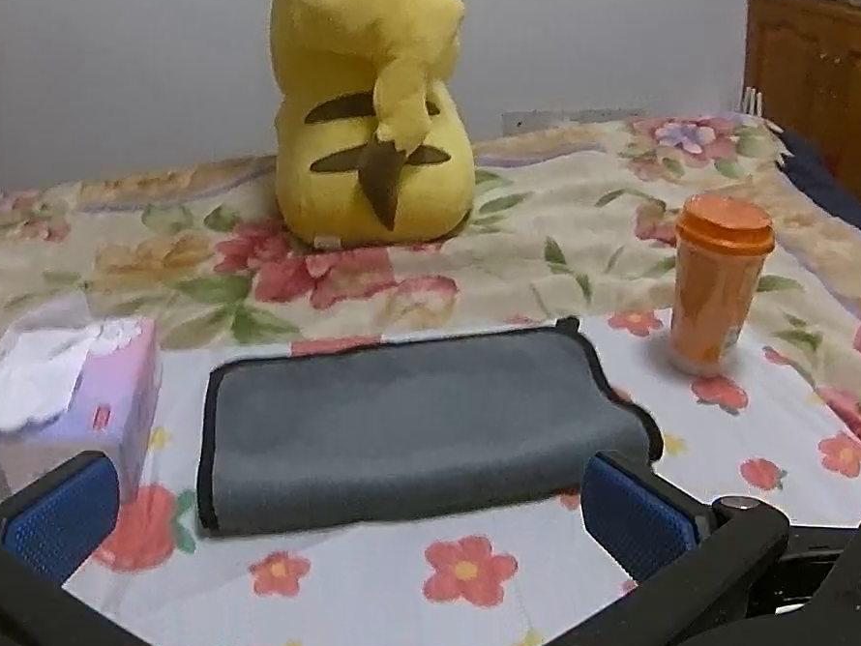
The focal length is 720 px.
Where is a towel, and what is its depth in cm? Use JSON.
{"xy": [410, 425], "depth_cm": 49.0}
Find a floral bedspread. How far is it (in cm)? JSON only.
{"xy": [591, 193], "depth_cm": 92.7}
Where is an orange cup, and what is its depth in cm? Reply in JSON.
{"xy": [717, 288], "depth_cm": 50.0}
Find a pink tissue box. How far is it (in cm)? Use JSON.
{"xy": [78, 396], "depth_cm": 44.9}
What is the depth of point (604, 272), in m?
0.740
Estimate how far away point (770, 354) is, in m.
0.562
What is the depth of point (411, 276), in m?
0.761
